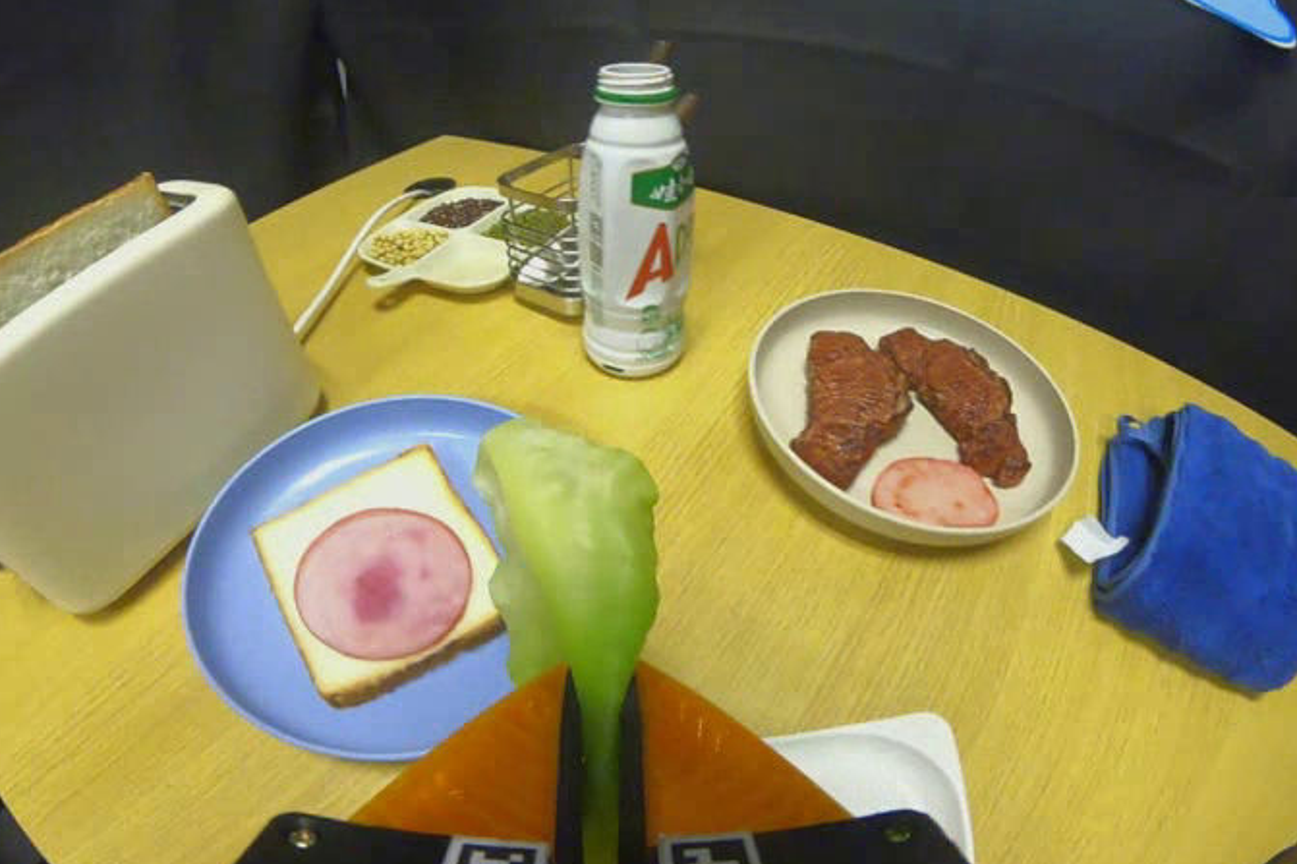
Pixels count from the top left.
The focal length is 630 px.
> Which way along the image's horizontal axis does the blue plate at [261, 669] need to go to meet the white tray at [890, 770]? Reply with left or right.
right
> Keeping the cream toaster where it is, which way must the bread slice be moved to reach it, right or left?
left
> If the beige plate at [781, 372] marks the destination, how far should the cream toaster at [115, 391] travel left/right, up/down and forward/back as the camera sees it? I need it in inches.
right: 13.2; up: 0.8; forward: 5.9
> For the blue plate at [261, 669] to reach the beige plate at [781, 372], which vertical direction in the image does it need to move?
up
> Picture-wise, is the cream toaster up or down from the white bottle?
down
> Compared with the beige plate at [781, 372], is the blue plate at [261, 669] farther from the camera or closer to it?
closer
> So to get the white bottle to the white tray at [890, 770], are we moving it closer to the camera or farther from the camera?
closer
